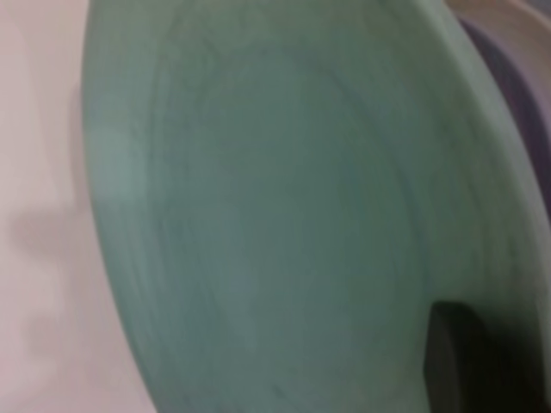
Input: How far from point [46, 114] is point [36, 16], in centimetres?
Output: 6.3 centimetres.
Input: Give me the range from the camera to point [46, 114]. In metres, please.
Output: 0.345 metres.
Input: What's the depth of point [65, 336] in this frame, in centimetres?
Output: 35.1 centimetres.
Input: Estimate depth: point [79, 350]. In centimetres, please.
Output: 35.5 centimetres.
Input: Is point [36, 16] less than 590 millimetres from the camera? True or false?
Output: True.
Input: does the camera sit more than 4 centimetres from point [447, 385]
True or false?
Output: True.
